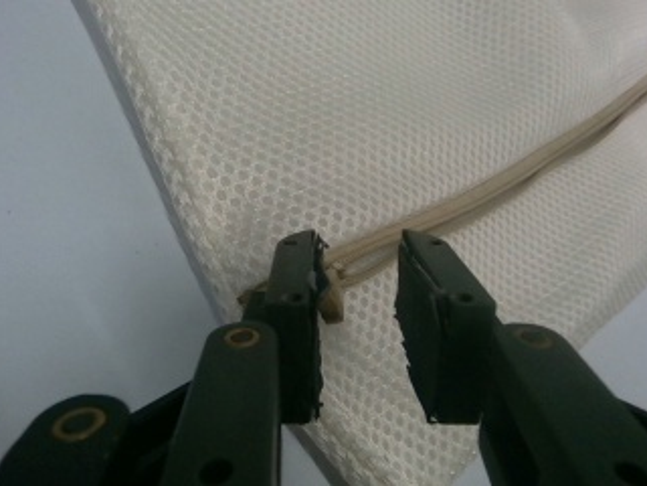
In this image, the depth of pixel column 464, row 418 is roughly 0.08 metres.
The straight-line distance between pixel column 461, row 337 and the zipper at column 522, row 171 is 0.14 metres.
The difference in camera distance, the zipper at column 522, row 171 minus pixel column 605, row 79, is -0.05 metres.
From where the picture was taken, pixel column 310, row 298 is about 0.08 metres away.
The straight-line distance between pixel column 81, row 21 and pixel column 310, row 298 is 0.11 metres.
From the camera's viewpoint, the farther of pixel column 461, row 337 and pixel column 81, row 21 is pixel column 81, row 21.
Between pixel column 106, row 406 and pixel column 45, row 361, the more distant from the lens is pixel column 45, row 361.
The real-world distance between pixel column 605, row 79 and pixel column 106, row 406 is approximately 0.28 metres.
